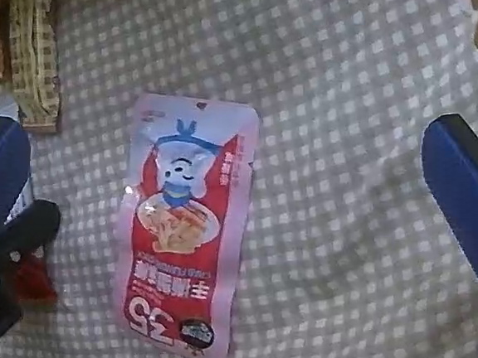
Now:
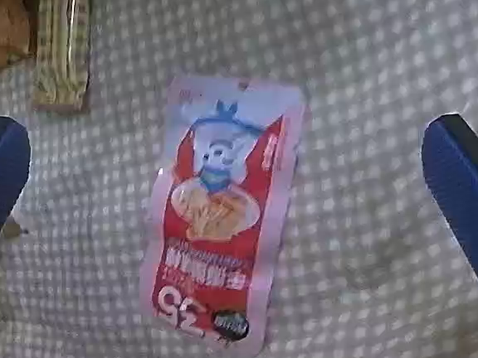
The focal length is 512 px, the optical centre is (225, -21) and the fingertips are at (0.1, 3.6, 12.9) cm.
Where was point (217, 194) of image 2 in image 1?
[179, 209]
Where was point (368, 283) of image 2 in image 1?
[324, 294]
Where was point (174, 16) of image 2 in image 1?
[136, 40]
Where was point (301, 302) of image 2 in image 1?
[262, 312]
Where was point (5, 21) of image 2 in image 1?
out of view
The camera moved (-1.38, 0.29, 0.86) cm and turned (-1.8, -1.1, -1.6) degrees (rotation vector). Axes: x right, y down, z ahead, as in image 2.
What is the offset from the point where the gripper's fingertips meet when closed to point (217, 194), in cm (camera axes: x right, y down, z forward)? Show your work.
Same point in image 1: (179, 209)
Lens distortion: too large to triangulate
Depth by eye ≈ 18.0 cm
Right of the camera ≈ -0.3 cm
Down from the camera ≈ 8.1 cm
From the fingertips = (right, down, depth) - fingertips = (-0.3, 8.1, 18.0) - (0.1, 3.6, 12.9) = (-0.4, 4.5, 5.1) cm
Between the fingers? no
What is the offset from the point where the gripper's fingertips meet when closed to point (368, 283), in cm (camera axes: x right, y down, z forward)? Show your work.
Same point in image 1: (324, 294)
Lens distortion: too large to triangulate
Depth by eye ≈ 14.6 cm
Right of the camera ≈ 4.8 cm
Down from the camera ≈ 10.3 cm
From the fingertips = (right, down, depth) - fingertips = (4.8, 10.3, 14.6) - (0.1, 3.6, 12.9) = (4.7, 6.7, 1.7) cm
Between the fingers? no
